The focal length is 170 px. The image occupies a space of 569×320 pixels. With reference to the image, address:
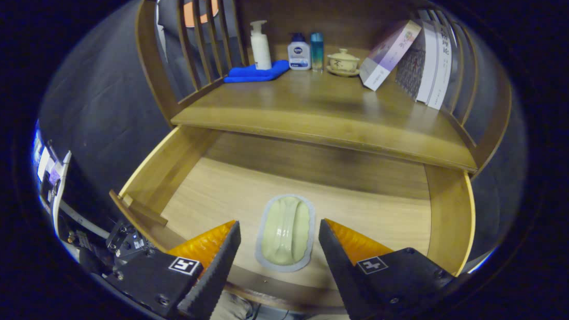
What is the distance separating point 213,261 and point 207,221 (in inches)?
7.64

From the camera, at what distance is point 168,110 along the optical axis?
24.8 centimetres

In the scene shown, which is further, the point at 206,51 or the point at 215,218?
the point at 206,51

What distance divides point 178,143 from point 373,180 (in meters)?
0.367

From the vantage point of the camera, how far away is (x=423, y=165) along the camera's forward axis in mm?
277

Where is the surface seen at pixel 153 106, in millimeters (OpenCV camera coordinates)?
(-826, -396, 775)

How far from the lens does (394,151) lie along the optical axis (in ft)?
0.550

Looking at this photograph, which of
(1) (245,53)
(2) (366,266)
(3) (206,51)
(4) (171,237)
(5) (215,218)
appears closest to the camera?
(2) (366,266)

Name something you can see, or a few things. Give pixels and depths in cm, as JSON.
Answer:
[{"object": "countertop", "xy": [319, 109], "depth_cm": 23.8}, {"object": "pale oval dish", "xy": [285, 233], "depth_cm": 21.4}]

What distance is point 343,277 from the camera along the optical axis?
71 millimetres

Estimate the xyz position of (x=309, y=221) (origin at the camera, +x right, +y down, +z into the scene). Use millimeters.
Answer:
(37, 104, 234)

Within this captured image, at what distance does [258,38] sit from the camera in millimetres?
315

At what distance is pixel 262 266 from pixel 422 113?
1.313 ft

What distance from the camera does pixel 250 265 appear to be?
7.61 inches

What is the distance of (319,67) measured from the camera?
38.9 centimetres

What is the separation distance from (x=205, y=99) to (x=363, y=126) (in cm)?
30.5

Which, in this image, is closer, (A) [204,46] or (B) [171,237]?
(B) [171,237]

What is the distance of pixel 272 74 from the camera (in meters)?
0.342
